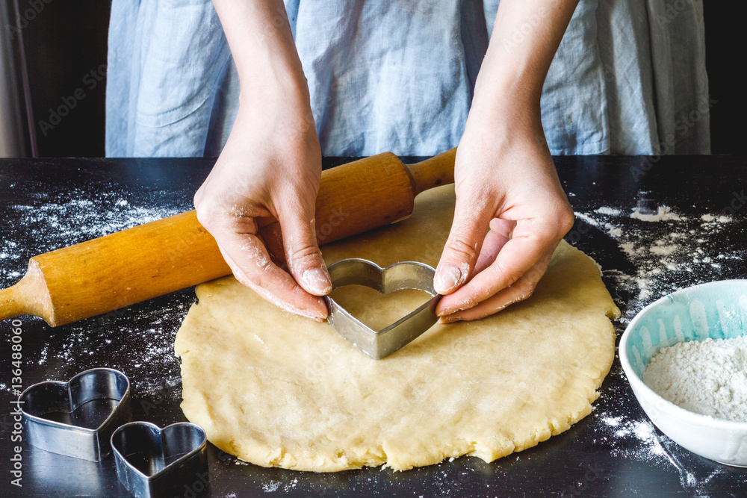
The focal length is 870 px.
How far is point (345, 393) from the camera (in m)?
0.542
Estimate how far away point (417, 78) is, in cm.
78.1
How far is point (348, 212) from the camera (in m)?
0.672
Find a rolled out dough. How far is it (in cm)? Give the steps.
Position in the image: (408, 389)
Endpoints: (184, 386), (614, 344)
Span in the image = √((614 - 184)² + (386 - 344)²) = 432 px
True span ≈ 27.4 cm
Distance = focal length · true span / span in the image = 870 · 27.4 / 432 = 55.2 cm
